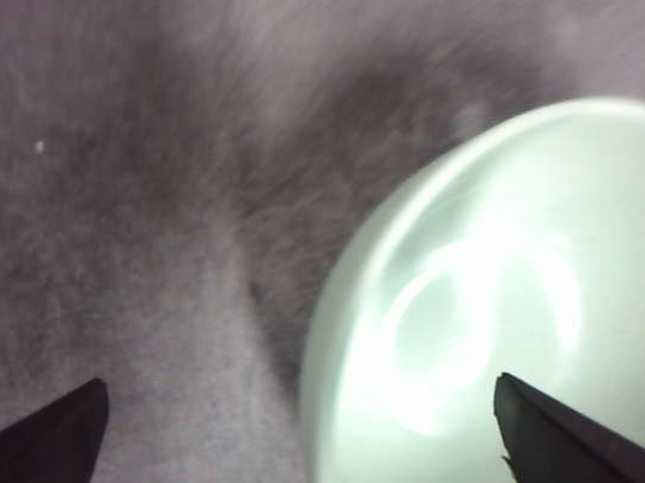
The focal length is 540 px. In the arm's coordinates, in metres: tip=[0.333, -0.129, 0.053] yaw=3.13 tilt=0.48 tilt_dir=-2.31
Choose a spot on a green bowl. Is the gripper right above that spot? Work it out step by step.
Green bowl: pixel (522, 257)
Spot straight below the gripper: (307, 391)
Offset right in the picture ≈ 0.076 m
Offset up in the picture ≈ 0.030 m
Picture right, in the arm's axes = (cos(yaw), sin(yaw)) = (cos(3.13), sin(3.13)) = (-1.000, 0.012)
Picture up, in the arm's axes = (-sin(yaw), cos(yaw)) = (-0.012, -1.000)
Move = offset right × picture right + offset up × picture up = 0.076 × (-1.000, 0.012) + 0.030 × (-0.012, -1.000) = (-0.076, -0.029) m
Target = tip + move = (0.333, -0.129) + (-0.076, -0.029) = (0.257, -0.158) m
Distance to move = √((-0.076)² + (-0.029)²) = 0.081 m
Lined up (within 0.02 m)? 0.081 ≥ 0.02, so no
